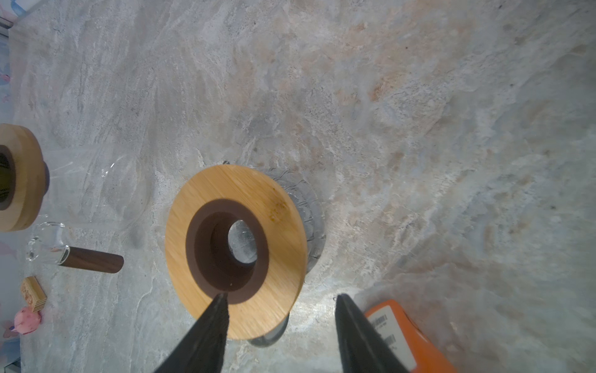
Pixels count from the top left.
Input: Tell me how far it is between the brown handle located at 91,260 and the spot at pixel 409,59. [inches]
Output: 15.6 in
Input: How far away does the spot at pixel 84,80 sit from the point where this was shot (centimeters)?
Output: 36.0 cm
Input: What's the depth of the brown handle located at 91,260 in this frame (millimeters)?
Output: 250 mm
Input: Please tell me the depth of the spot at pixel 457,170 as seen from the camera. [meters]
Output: 0.175 m
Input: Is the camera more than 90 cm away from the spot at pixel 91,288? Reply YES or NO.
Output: NO
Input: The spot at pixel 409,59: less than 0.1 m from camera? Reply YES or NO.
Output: NO
